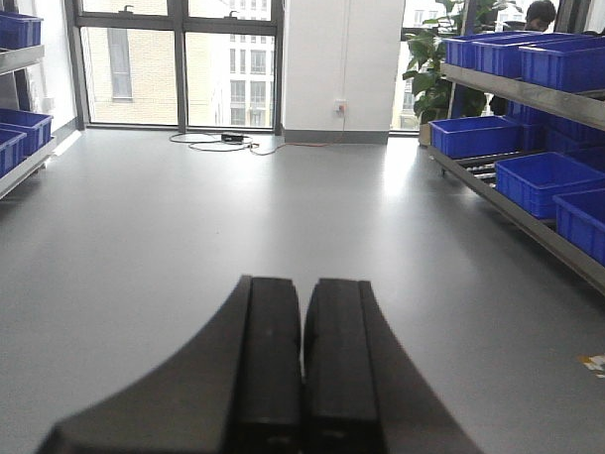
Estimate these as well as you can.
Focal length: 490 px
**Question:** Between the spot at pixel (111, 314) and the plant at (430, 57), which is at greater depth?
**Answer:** the plant at (430, 57)

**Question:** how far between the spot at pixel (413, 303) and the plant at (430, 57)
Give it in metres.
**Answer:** approx. 2.526 m

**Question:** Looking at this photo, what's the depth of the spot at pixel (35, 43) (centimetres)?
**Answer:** approx. 264.3 cm

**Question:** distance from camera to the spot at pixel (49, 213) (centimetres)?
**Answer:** approx. 234.9 cm

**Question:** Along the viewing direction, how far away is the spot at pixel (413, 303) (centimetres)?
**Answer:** approx. 182.3 cm

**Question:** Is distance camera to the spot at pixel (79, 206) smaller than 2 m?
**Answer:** no

